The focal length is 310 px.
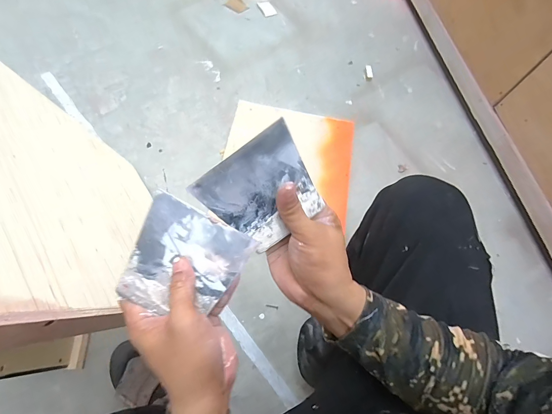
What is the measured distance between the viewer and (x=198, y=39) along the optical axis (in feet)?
3.511

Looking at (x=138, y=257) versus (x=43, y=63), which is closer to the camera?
(x=138, y=257)

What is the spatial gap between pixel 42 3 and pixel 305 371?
1422 millimetres

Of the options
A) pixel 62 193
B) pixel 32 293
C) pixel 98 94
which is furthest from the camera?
pixel 98 94

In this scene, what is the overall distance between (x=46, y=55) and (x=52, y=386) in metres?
0.961

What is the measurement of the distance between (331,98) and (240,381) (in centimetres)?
87.9

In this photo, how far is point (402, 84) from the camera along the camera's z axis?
3.620 ft

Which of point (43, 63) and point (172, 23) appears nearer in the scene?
point (43, 63)

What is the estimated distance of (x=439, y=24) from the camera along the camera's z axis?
1.118m

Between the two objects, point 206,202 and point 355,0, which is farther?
point 355,0

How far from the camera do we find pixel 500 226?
2.959 feet

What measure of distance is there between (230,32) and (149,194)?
2.211 ft

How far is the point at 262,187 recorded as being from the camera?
309 millimetres

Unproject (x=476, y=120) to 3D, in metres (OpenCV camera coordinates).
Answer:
(0.637, -0.274, 1.017)

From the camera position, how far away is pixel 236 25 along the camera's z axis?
1.103 meters

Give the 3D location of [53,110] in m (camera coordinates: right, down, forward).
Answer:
(-0.406, -0.177, 0.544)

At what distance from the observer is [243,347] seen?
2.380 feet

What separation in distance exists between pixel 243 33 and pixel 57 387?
1.160 meters

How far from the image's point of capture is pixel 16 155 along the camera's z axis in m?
0.358

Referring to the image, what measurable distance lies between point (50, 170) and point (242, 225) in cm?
30.5

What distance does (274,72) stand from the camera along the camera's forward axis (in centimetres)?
103.2

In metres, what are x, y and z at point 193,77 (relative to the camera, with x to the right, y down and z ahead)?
(-0.277, -0.431, 1.013)

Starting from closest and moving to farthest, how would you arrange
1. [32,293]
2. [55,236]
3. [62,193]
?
[32,293] → [55,236] → [62,193]
